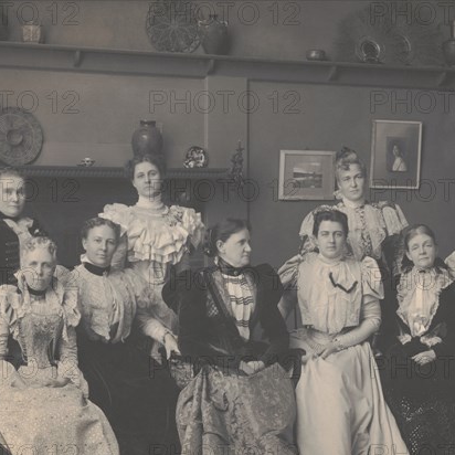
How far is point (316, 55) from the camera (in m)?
5.613
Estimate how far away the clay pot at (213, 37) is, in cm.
559.8
